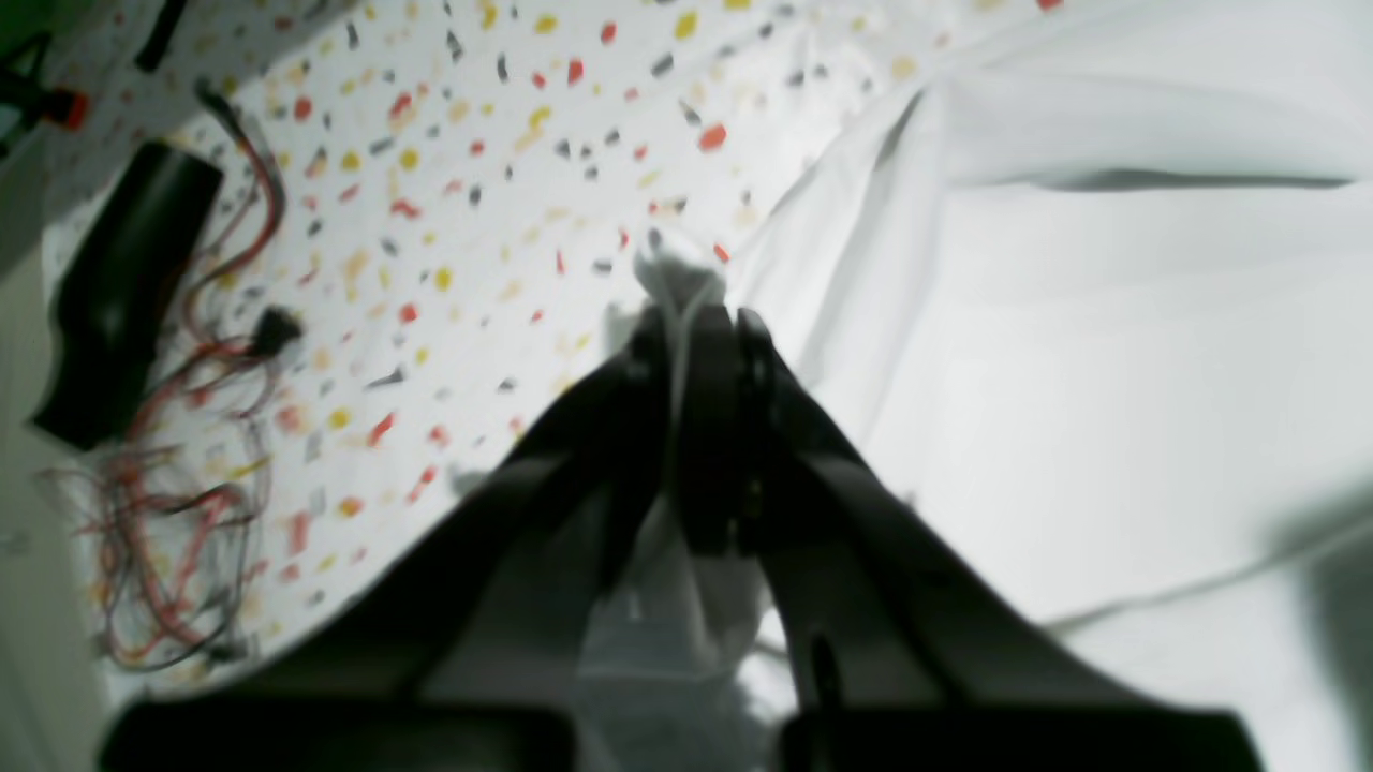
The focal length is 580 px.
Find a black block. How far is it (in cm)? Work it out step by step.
Pixel: (129, 288)
Edge pixels: (63, 440), (172, 148)
Size in the image = sqrt((172 - 63)^2 + (440 - 148)^2) = 312 px
Actual size: about 18.4 cm
Depth = focal length * actual size / size in the image = 580 * 18.4 / 312 = 34.2 cm
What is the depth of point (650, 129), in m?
0.269
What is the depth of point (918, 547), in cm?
6.6
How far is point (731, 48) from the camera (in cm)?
26.1
